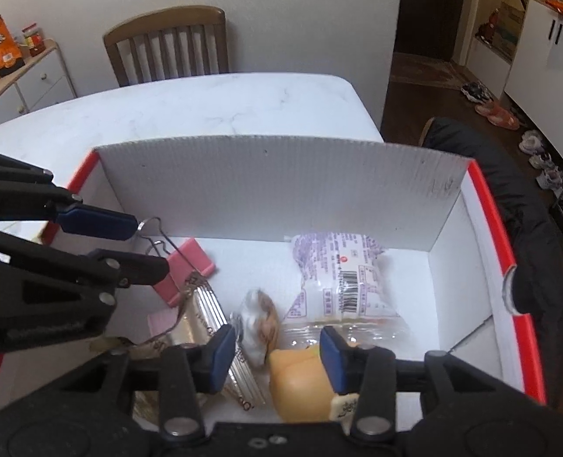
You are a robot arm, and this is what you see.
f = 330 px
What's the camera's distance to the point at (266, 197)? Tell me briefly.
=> The point at (266, 197) sits 24.5 cm from the camera.
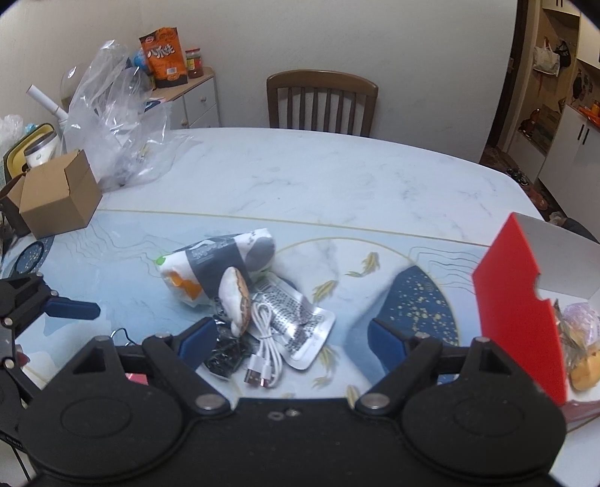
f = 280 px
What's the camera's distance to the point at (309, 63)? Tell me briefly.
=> The point at (309, 63) sits 94.2 cm from the camera.
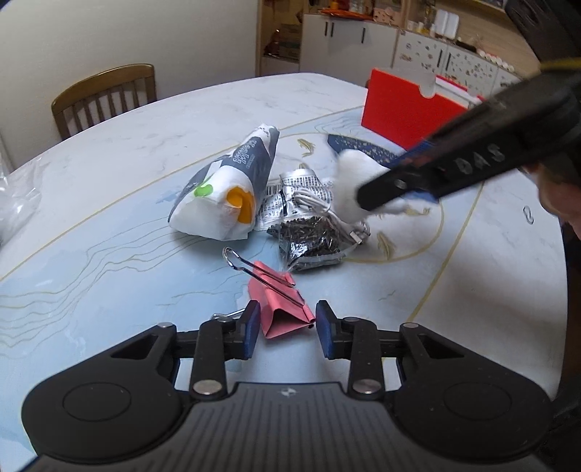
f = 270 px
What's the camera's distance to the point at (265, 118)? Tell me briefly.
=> The point at (265, 118) sits 42.3 cm from the camera.
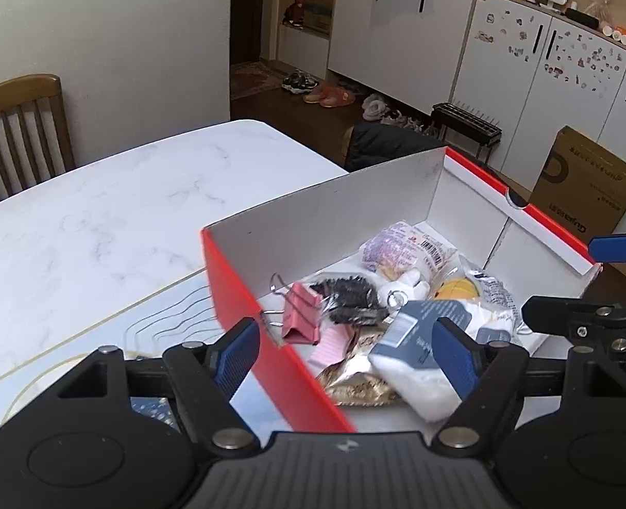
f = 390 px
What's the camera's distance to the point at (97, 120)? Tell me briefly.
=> The point at (97, 120) sits 102.3 cm from the camera.
